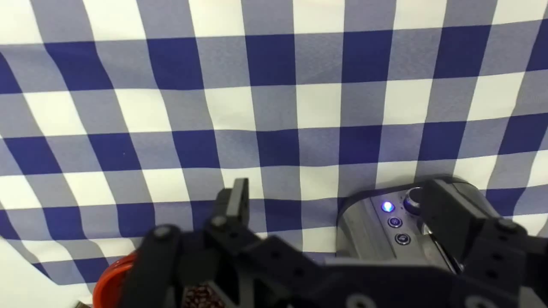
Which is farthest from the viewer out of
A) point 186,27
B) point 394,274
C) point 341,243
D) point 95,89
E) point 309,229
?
point 309,229

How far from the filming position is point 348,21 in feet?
0.827

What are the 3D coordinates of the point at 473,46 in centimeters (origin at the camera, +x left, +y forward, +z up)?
(-16.7, 26.4, 9.1)

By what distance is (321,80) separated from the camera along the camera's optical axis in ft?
0.909

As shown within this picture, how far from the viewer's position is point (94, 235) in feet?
1.210

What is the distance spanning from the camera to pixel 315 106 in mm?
290

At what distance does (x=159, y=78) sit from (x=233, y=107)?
6.8 cm

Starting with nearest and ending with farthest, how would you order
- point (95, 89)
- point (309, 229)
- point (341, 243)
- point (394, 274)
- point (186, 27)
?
point (394, 274), point (186, 27), point (95, 89), point (341, 243), point (309, 229)

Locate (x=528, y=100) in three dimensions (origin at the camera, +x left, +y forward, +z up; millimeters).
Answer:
(-233, 290, 50)

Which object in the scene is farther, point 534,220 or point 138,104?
point 534,220

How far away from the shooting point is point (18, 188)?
0.332 meters

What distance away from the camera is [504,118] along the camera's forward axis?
299mm

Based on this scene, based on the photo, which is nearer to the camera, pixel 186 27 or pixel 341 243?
pixel 186 27

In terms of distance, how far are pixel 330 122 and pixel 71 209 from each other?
0.975ft

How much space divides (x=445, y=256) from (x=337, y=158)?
126 mm

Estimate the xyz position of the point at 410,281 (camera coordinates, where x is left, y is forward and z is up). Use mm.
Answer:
(-39, 90, -36)

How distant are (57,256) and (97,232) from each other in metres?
0.072

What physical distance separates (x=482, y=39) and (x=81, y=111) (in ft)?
1.166

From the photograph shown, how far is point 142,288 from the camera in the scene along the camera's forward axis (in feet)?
0.277

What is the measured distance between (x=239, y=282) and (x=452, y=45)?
264 millimetres

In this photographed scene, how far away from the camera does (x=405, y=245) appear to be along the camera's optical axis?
26.9 centimetres

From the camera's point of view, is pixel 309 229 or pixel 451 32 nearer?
pixel 451 32

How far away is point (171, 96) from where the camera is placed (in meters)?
0.283
